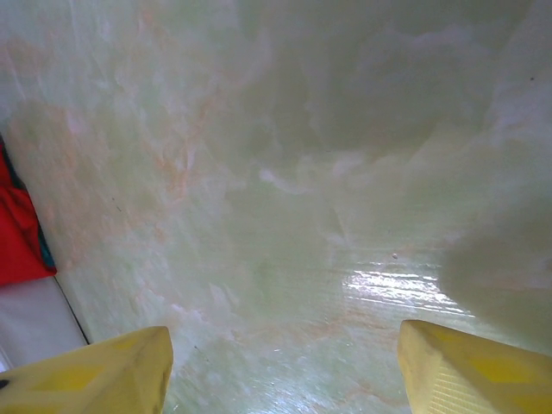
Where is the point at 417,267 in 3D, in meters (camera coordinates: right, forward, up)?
(0.042, 0.101, -0.018)

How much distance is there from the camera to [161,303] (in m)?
0.243

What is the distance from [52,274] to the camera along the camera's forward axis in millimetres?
437

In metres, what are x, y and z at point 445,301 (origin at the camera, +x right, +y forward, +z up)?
(0.050, 0.099, -0.028)

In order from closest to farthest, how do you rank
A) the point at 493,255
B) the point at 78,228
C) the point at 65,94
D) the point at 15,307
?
the point at 493,255 → the point at 65,94 → the point at 78,228 → the point at 15,307

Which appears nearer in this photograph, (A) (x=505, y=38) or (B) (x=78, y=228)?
(A) (x=505, y=38)

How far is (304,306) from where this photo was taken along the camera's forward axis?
0.464 ft

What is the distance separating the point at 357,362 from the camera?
0.434 feet

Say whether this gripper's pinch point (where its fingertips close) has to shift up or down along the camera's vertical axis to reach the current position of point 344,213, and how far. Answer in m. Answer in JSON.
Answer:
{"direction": "up", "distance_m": 0.035}

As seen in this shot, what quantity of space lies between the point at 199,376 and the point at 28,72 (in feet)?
0.874

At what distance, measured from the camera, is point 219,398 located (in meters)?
0.237

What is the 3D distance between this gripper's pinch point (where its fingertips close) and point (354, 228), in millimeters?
42

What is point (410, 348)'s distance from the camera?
0.086 m

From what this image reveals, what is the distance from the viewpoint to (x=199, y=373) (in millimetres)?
244

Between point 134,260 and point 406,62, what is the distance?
0.228 meters

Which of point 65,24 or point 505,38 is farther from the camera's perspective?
point 65,24

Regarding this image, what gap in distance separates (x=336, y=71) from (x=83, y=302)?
43.4cm

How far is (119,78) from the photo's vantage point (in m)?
0.173

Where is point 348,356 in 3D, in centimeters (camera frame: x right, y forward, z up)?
(2.8, 13.4, -6.0)

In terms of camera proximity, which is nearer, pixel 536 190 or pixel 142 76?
pixel 536 190

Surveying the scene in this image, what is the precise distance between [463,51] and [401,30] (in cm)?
1.6

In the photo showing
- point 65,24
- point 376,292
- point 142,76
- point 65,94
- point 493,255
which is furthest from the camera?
point 65,94

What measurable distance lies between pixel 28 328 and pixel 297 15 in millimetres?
510

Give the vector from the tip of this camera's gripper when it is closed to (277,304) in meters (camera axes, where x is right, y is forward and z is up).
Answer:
(-0.002, 0.060, -0.008)

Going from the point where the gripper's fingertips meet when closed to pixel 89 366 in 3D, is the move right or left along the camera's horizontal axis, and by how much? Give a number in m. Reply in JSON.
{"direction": "left", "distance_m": 0.042}

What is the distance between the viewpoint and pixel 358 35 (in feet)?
0.290

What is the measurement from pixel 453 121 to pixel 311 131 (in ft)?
0.138
